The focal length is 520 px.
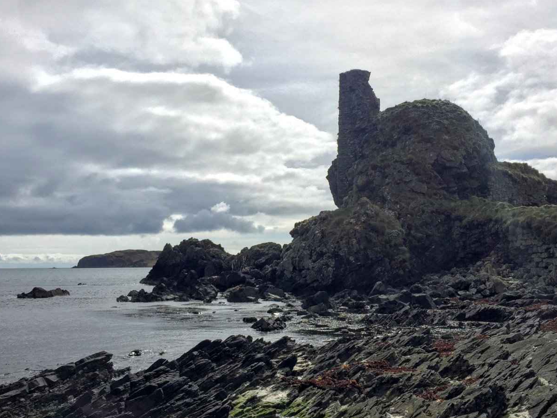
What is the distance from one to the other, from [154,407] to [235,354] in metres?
9.53

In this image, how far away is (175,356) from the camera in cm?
3969

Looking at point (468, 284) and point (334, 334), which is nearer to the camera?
point (334, 334)

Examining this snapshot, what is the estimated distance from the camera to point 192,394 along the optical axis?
26.9 meters

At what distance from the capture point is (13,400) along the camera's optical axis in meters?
29.2

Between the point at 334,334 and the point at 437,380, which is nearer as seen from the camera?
the point at 437,380

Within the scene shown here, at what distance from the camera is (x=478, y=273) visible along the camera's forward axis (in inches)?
2939

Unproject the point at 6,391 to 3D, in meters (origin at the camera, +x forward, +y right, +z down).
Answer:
(30.55, -15.47, 10.41)

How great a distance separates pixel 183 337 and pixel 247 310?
2224 cm

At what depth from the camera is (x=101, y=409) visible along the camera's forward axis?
2629 cm

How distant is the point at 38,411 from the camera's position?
27.8 metres

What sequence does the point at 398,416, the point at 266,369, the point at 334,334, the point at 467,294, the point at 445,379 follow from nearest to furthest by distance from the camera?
the point at 398,416 < the point at 445,379 < the point at 266,369 < the point at 334,334 < the point at 467,294

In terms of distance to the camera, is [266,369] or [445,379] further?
[266,369]

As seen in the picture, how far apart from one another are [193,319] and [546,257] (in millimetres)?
48672

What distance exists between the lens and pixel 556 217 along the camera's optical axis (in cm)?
7203

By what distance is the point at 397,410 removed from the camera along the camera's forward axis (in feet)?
67.0

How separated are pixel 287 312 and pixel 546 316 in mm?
31587

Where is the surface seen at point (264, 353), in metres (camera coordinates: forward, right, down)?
(33.87, -0.88, 9.41)

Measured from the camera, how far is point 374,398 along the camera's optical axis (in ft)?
72.5

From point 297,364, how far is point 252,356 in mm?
2926

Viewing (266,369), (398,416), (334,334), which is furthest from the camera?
(334,334)

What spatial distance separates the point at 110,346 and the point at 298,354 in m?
19.7

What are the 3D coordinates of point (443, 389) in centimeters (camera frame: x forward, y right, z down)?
(2195, 711, 776)
